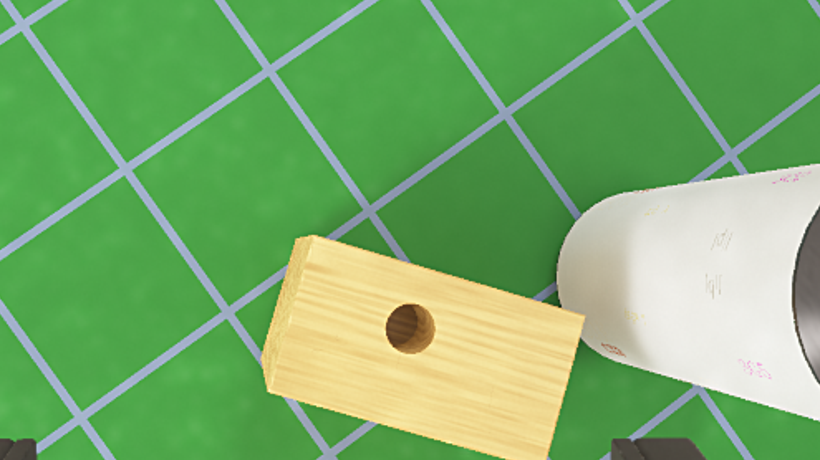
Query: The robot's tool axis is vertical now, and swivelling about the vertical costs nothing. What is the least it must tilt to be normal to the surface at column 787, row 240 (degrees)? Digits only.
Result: 90
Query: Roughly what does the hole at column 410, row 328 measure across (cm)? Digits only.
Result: 1
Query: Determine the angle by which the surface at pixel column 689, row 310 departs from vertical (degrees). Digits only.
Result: 0
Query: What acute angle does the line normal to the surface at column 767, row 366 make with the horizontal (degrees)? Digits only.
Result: 0
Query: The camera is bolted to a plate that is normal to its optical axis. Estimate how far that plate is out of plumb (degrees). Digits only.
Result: 80
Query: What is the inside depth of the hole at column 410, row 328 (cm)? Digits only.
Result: 2
